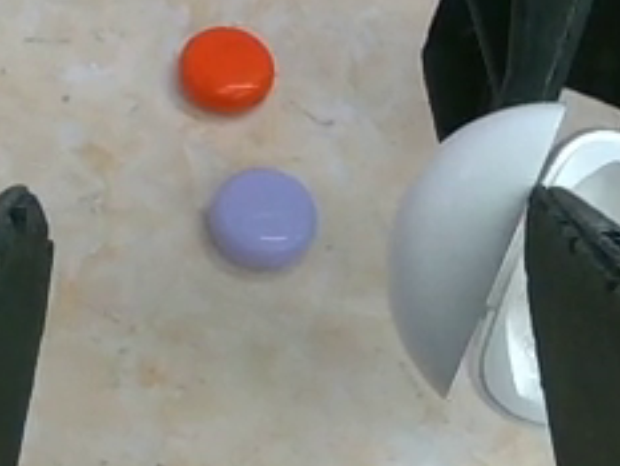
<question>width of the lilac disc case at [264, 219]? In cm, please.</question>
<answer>about 5 cm</answer>
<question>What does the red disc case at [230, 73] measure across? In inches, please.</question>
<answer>about 2 in</answer>
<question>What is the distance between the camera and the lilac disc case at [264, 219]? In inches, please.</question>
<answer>about 19 in</answer>
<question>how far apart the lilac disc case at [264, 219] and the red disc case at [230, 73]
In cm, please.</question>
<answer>about 9 cm</answer>
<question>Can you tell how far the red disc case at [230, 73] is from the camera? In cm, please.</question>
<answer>about 52 cm</answer>
